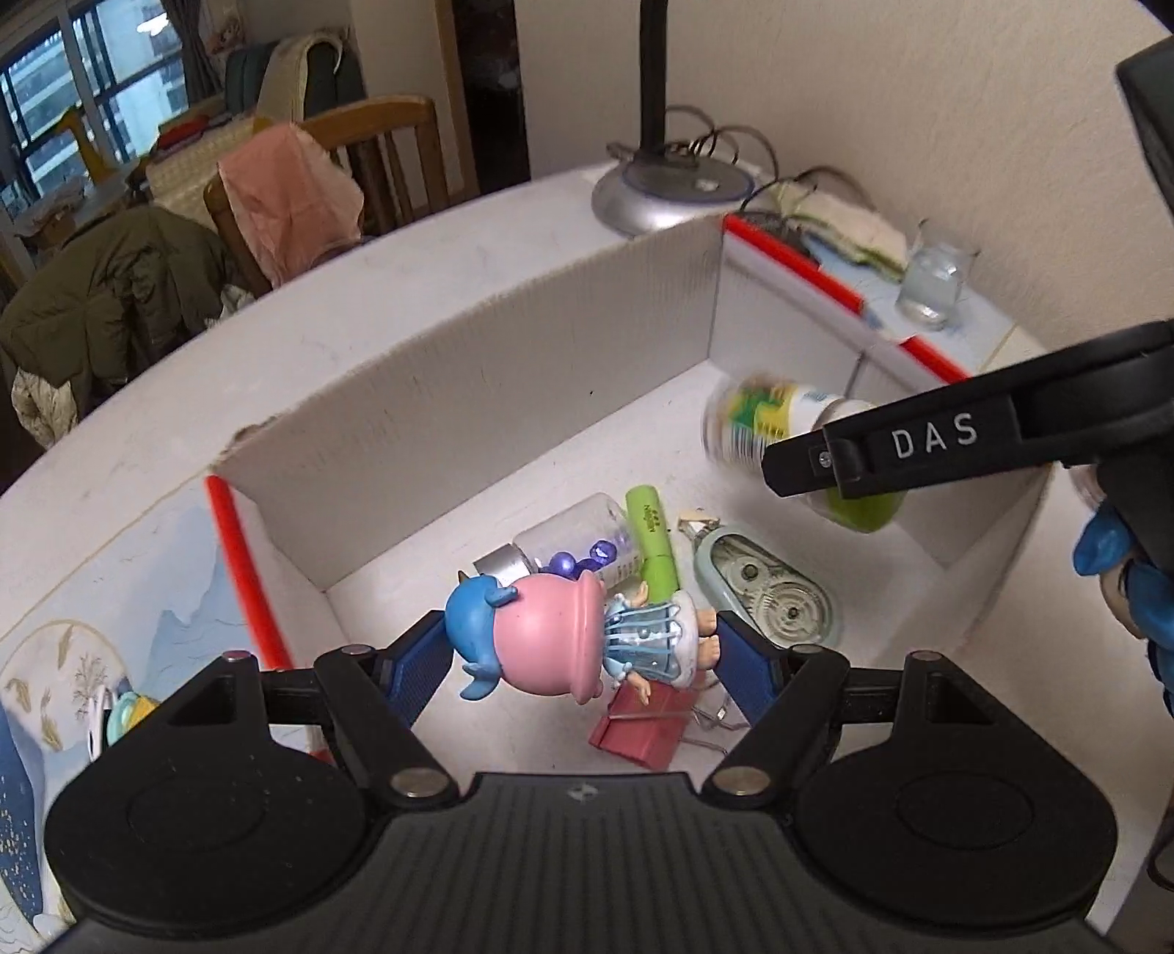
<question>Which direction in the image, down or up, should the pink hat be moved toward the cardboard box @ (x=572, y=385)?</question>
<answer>Up</answer>
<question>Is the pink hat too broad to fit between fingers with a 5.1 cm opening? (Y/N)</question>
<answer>N</answer>
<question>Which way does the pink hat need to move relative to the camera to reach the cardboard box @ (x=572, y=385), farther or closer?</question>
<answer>Farther</answer>
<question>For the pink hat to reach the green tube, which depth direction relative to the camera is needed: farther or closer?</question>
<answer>Farther</answer>
